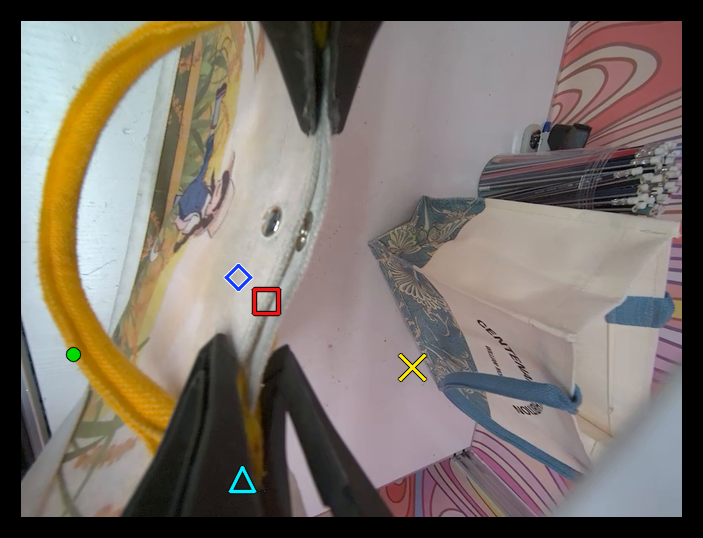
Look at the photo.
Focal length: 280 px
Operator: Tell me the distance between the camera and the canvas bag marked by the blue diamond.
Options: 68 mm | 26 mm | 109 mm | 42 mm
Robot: 109 mm
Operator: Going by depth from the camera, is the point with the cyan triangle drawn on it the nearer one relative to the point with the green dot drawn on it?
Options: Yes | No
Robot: Yes
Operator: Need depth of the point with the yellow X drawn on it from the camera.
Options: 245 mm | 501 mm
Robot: 501 mm
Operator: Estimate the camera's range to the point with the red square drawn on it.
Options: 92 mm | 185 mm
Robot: 92 mm
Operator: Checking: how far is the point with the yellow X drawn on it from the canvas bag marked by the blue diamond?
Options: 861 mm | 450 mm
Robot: 450 mm
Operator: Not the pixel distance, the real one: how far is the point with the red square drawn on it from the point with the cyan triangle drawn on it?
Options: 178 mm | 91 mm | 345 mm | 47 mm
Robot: 47 mm
